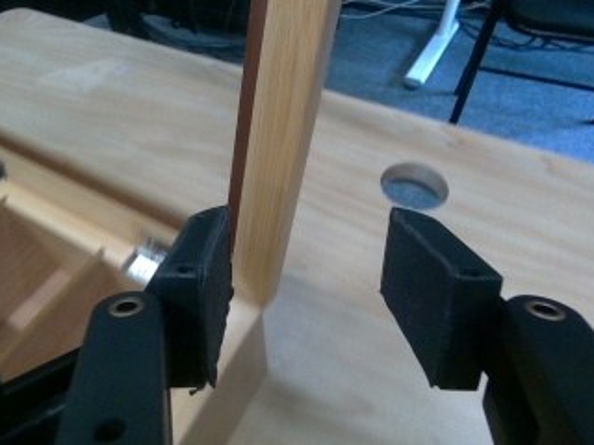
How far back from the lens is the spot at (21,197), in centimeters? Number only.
20.2
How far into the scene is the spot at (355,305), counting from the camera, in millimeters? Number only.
248
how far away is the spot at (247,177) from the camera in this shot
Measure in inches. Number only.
5.7
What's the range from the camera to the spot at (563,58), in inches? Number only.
58.1
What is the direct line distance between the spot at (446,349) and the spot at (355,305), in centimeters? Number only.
17.3
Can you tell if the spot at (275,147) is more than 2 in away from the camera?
Yes.
